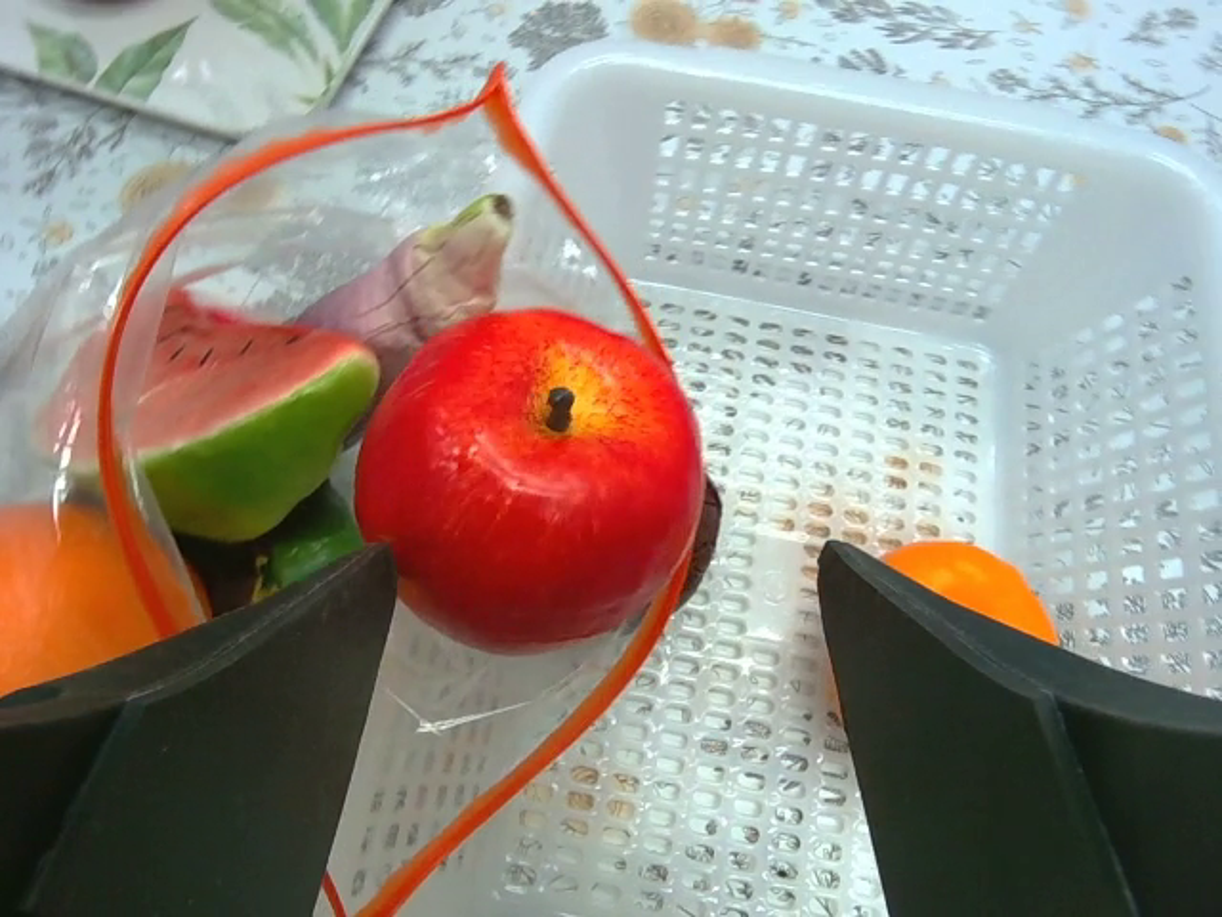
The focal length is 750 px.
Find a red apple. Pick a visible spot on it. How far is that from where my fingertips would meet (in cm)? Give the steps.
Where the fingertips would meet: pixel (604, 563), depth ≈ 14.9 cm
Red apple: pixel (531, 478), depth ≈ 14.0 cm
Forward = object depth - fingertip depth = 14.0 - 14.9 = -0.9 cm
Right of the fingertips ≈ -1.3 cm
Down from the fingertips ≈ -1.7 cm
Total distance = sqrt(forward^2 + right^2 + down^2) = sqrt((-0.9)^2 + (-1.3)^2 + (-1.7)^2) = 2.3 cm
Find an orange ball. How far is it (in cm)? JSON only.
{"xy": [73, 616], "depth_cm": 17.5}
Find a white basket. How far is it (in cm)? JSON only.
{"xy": [930, 300], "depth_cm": 34.2}
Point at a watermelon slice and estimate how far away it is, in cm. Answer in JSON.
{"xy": [249, 405], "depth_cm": 16.6}
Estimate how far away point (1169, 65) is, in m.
0.434
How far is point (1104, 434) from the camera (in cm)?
28.7
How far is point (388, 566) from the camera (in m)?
0.143
